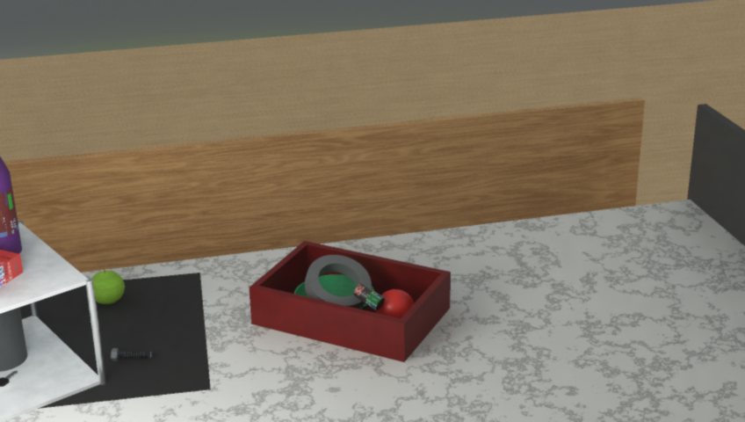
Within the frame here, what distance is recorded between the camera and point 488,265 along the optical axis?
7.396 ft

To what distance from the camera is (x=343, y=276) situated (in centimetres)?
214.7

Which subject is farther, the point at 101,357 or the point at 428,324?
the point at 428,324

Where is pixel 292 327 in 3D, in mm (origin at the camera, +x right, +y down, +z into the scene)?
(-139, 204, 2027)

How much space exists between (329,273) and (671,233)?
28.33 inches

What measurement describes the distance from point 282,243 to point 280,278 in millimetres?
550

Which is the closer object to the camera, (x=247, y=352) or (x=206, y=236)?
(x=247, y=352)

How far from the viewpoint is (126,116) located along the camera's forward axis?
214.94 inches

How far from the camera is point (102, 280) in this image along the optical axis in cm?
210.8

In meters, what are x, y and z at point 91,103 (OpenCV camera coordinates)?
(-1.364, -0.523, 5.633)

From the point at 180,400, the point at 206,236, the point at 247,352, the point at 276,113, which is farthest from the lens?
the point at 276,113

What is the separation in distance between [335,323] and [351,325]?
32 mm

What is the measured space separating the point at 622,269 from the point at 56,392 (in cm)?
107.0

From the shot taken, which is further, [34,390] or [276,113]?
[276,113]

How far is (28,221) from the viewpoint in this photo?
2493 millimetres

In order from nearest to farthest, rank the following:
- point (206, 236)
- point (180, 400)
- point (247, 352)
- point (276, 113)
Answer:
point (180, 400)
point (247, 352)
point (206, 236)
point (276, 113)

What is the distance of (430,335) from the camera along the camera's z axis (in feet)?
6.643

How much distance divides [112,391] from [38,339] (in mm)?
221

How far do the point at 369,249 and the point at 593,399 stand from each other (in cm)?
64.2

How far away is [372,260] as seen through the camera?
6.987 ft

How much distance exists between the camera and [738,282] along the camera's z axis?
7.149ft

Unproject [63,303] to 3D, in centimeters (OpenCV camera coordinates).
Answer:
(-57.1, 17.1, 214.4)

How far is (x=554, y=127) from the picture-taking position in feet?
8.851
